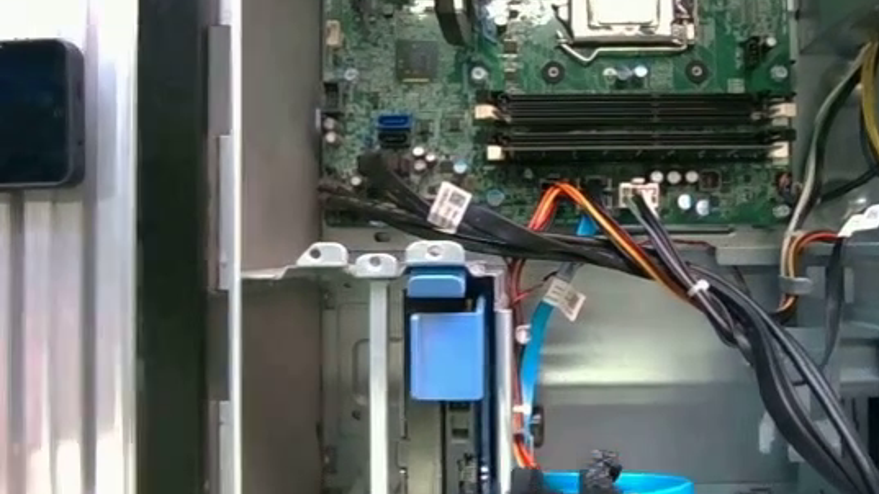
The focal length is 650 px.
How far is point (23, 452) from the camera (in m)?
0.349
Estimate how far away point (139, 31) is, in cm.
17.9
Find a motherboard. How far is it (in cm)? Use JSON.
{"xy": [622, 38], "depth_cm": 33.3}
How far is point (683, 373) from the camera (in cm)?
35.2
